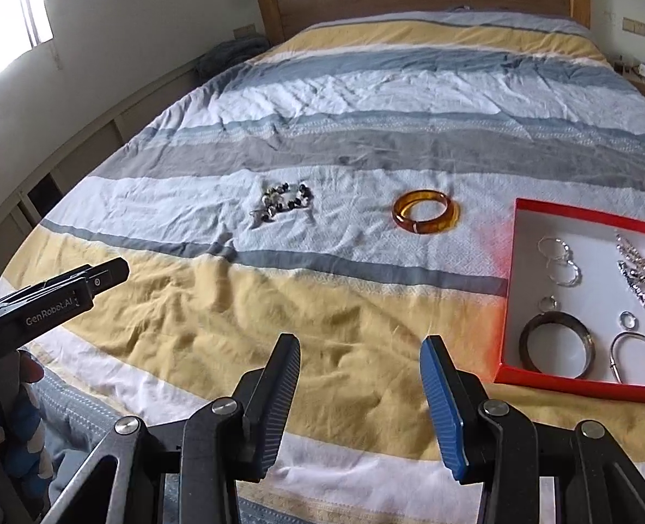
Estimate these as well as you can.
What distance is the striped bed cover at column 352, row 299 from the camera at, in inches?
13.0 inches
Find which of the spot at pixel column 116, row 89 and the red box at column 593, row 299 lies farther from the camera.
the spot at pixel column 116, row 89
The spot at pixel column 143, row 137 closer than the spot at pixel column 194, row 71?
yes
